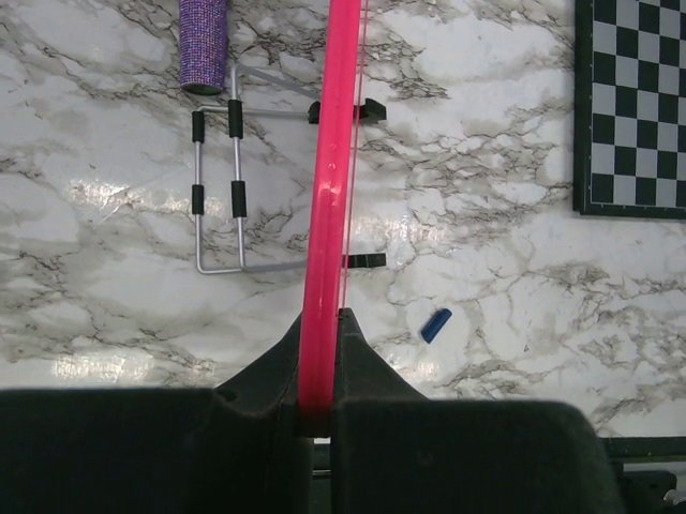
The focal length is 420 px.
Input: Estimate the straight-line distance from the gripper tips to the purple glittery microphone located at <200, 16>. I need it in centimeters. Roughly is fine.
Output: 32
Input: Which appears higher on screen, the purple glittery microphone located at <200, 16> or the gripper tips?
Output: the purple glittery microphone located at <200, 16>
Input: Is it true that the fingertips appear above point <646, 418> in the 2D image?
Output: yes
